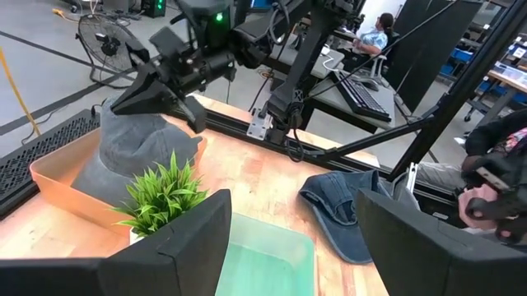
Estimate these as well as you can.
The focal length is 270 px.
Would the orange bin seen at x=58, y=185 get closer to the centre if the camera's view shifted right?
No.

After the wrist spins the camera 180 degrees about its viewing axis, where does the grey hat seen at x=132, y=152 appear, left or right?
Right.

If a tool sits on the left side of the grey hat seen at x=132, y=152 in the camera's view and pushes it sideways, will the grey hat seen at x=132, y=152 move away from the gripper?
No.

